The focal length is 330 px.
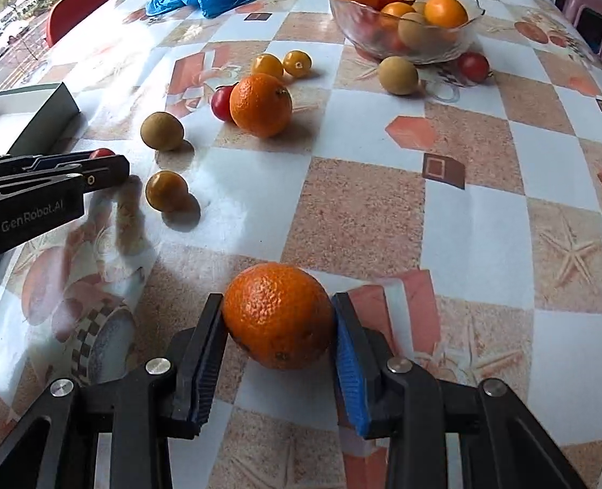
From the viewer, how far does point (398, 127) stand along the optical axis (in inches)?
7.23

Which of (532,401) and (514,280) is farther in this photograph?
(514,280)

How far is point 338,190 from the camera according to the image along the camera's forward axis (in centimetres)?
16.6

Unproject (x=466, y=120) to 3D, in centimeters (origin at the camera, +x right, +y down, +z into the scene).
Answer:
(10.9, -7.7, 18.4)

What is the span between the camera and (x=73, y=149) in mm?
206

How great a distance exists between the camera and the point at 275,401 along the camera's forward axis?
0.402 feet

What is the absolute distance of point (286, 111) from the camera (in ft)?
0.562

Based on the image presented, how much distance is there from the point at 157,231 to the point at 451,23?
0.232 metres

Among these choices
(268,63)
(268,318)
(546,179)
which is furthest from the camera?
(268,63)

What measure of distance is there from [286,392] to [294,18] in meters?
0.307

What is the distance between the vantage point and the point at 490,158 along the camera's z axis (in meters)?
0.168

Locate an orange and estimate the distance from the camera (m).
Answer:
(278,323), 0.095 m

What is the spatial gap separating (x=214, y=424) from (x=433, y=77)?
0.251m

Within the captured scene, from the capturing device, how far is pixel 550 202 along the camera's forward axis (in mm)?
151

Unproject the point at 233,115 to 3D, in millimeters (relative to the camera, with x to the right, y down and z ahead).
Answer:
(-37, -71, 170)

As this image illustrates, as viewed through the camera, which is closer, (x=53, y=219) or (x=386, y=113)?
(x=53, y=219)

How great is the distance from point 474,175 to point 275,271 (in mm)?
129

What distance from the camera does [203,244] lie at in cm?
15.8
